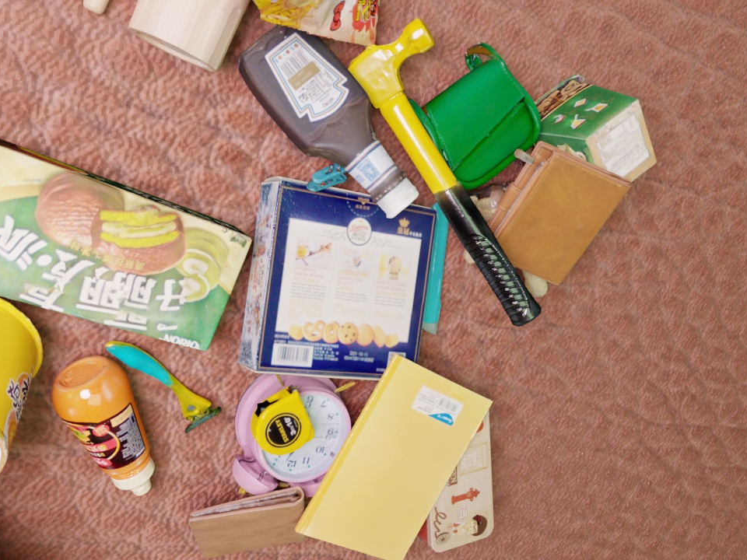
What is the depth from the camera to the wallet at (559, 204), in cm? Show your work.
Opposite edges: (588, 162), (517, 268)
Physical size across the line of sight ≈ 13.1 cm
Apparent size = √((588 − 517)² + (268 − 162)²) = 128 px
Focal length ≈ 710 px
Distance from the camera = focal length × physical size / apparent size = 710 × 13.1 / 128 = 72.7 cm
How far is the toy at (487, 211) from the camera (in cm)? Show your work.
Opposite edges: (488, 185), (536, 298)
Physical size across the line of sight ≈ 13.8 cm
Apparent size = √((536 − 488)² + (298 − 185)²) = 123 px
Distance from the camera = focal length × physical size / apparent size = 710 × 13.8 / 123 = 79.7 cm
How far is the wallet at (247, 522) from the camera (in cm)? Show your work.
Opposite edges: (191, 531), (304, 508)
Physical size across the line of sight ≈ 11.8 cm
Apparent size = √((304 − 191)² + (531 − 508)²) = 115 px
Distance from the camera = focal length × physical size / apparent size = 710 × 11.8 / 115 = 72.9 cm
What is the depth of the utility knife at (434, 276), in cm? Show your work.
Opposite edges: (441, 209), (430, 333)
Physical size across the line of sight ≈ 13.8 cm
Apparent size = √((441 − 430)² + (333 − 209)²) = 124 px
Distance from the camera = focal length × physical size / apparent size = 710 × 13.8 / 124 = 79.0 cm
